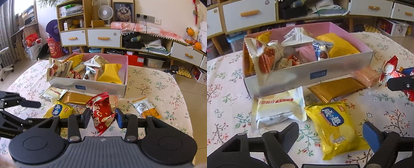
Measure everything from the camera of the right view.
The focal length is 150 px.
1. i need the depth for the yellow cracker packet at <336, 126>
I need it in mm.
It's 168 millimeters away.
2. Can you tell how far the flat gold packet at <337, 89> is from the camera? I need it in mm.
I'd say 226 millimeters.
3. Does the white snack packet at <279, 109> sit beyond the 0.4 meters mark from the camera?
no
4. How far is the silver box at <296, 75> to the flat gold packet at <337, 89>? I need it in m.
roughly 0.070 meters
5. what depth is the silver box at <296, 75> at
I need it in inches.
9.4 inches or so.
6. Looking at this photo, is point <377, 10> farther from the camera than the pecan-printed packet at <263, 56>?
yes
